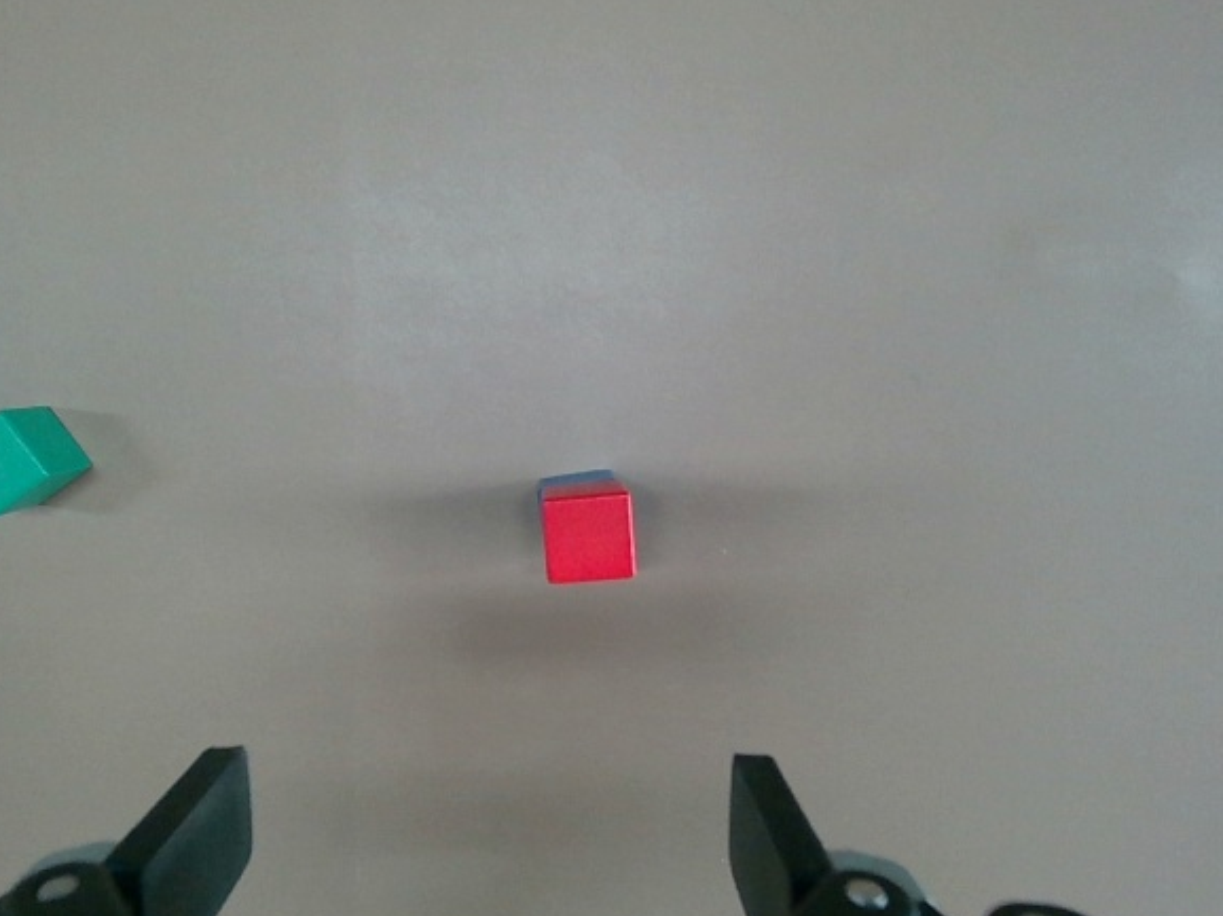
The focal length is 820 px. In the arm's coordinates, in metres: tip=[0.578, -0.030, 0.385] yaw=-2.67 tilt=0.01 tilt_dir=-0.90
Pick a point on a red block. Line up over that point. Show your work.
Red block: at (585, 517)
Where the gripper would land: (530, 499)
Gap right in the image: about 0.032 m
Gap up in the image: about 0.004 m
Image right, in the arm's axes = (cos(yaw), sin(yaw)) = (cos(-2.67), sin(-2.67)) = (-0.891, -0.454)
Image up, in the arm's axes = (-sin(yaw), cos(yaw)) = (0.454, -0.891)
Move = gap right * image right + gap up * image up = 0.032 * (-0.891, -0.454) + 0.004 * (0.454, -0.891) = (-0.027, -0.018) m
Goal = tip + move = (0.578, -0.030) + (-0.027, -0.018) = (0.551, -0.048) m
Distance to move = sqrt((-0.027)^2 + (-0.018)^2) = 0.032 m
Lined up before the move (within 0.02 m)? 0.032 >= 0.02, so no
